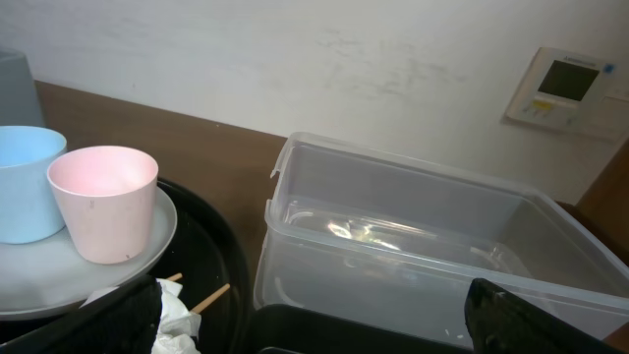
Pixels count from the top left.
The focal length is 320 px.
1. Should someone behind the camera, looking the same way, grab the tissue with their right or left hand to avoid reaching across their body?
Left
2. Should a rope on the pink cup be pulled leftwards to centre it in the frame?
No
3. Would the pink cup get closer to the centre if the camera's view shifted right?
No
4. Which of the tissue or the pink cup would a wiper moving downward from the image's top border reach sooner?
The pink cup
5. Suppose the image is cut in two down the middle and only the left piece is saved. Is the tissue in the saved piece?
Yes
